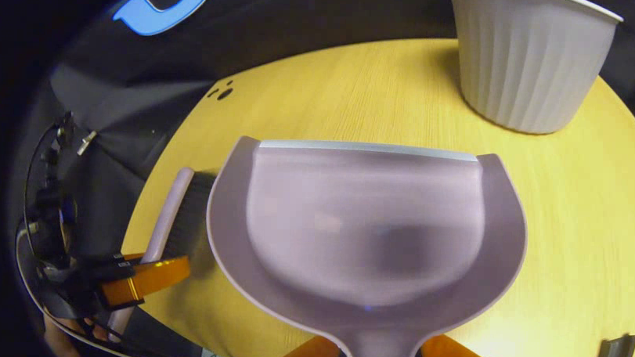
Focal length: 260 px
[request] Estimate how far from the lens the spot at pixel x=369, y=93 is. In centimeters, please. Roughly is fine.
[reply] 36 cm
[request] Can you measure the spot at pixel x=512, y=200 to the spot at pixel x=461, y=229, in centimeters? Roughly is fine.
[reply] 5 cm
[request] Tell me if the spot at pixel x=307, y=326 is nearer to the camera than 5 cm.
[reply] Nope
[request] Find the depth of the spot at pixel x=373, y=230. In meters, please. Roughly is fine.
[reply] 0.17 m
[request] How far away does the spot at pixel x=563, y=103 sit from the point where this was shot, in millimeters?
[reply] 160 mm
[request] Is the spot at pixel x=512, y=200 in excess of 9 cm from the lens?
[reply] Yep
